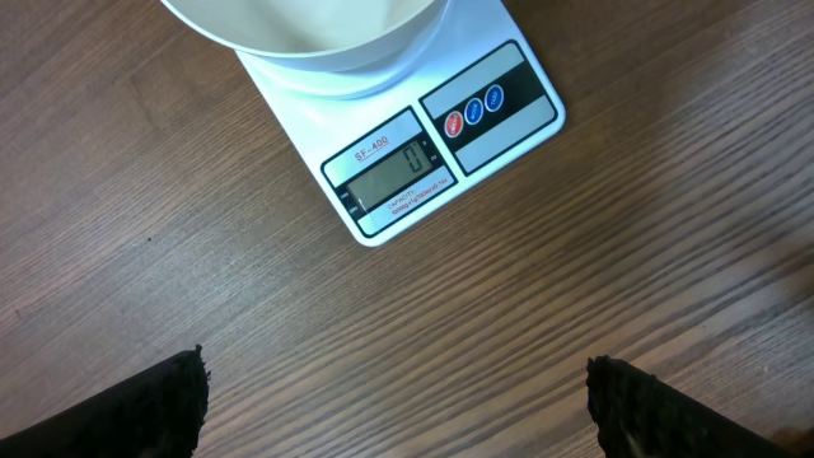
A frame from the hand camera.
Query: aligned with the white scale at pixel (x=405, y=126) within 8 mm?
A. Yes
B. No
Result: B
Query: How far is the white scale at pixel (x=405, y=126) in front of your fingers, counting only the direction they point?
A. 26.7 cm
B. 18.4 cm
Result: B
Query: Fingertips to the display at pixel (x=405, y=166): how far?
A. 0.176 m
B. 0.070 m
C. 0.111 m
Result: A
